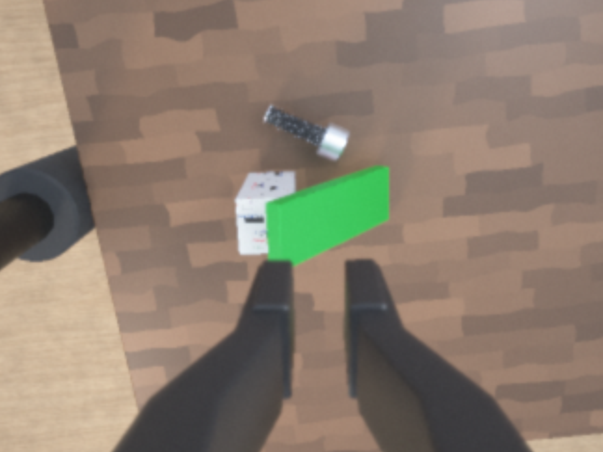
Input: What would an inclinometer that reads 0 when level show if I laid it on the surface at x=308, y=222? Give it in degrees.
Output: 52°
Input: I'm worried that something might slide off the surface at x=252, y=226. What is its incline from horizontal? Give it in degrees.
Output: 0°
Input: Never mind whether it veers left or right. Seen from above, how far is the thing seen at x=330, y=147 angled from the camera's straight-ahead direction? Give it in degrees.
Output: 69°
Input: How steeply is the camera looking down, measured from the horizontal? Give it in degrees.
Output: 72°
